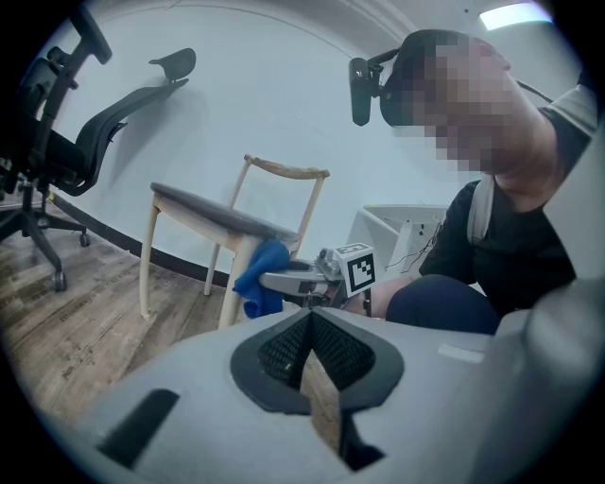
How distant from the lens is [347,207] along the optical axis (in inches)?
36.67

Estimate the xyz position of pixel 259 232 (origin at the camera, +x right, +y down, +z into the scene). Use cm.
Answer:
(-6.6, -1.2, 19.8)

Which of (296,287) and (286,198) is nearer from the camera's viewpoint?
(296,287)

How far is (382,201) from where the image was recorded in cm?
104.3

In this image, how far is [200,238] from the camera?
0.644 m

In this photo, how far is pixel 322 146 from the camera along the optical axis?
80.2cm

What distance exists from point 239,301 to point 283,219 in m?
0.617

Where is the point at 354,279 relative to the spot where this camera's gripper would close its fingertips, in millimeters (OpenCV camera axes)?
(67, 7, 101)

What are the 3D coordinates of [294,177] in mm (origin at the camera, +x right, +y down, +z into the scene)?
(-48, -273, 584)

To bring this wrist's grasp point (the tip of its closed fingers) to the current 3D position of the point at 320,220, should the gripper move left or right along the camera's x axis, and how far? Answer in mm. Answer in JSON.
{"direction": "right", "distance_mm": 87}

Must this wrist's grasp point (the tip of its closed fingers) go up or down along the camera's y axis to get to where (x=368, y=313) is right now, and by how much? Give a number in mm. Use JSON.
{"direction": "down", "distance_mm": 92}

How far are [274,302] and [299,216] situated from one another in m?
0.654

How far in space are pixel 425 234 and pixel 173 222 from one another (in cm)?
144.3

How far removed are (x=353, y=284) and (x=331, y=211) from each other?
0.734 m

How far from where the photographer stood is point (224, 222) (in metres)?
0.193

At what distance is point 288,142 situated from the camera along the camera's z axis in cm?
72.7

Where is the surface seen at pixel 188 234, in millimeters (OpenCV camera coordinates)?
(-606, -28, 618)

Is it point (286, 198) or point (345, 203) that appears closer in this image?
point (286, 198)

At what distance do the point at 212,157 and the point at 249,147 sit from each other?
0.659ft

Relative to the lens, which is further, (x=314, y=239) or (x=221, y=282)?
(x=314, y=239)

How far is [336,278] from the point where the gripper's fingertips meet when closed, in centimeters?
11.0

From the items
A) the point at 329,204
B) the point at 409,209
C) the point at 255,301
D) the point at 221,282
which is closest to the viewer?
the point at 255,301

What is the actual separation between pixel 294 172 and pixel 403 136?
4.386 ft

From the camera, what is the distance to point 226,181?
0.650 metres

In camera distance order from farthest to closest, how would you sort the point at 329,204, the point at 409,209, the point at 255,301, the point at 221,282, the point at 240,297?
the point at 329,204, the point at 221,282, the point at 409,209, the point at 240,297, the point at 255,301

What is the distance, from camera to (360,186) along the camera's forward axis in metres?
0.946

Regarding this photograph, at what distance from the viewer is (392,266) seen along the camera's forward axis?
696 millimetres
